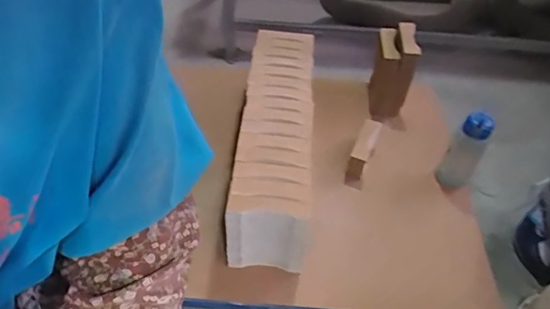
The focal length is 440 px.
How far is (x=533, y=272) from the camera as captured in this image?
4.368 feet

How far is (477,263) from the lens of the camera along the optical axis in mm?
1289

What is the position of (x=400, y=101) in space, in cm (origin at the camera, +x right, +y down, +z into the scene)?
(45.4, -19.1, 158.6)

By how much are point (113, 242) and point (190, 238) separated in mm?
60

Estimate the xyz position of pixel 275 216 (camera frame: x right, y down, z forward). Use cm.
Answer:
(0.1, 14.8, 104.5)

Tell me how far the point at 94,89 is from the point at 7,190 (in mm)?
62

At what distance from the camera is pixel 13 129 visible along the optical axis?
192 mm

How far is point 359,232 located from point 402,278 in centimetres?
21.7

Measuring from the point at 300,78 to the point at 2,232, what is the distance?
1218 millimetres

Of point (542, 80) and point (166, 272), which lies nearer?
point (166, 272)

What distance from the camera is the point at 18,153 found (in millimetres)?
202

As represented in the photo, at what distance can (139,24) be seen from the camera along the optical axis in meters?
0.229

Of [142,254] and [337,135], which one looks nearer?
[142,254]

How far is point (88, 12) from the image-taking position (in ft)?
0.636

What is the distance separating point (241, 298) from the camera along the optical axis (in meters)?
1.107

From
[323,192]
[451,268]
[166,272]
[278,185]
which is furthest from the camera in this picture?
[323,192]

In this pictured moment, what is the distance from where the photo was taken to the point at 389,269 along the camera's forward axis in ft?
4.741

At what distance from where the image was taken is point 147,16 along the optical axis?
0.763ft

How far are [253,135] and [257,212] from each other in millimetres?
222

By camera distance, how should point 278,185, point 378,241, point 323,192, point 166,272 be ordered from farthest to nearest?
point 323,192
point 378,241
point 278,185
point 166,272

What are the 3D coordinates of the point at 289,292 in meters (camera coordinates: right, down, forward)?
(0.036, 0.351, 1.120)

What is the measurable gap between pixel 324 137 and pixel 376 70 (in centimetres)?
35.4

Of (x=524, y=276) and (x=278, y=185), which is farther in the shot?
(x=524, y=276)
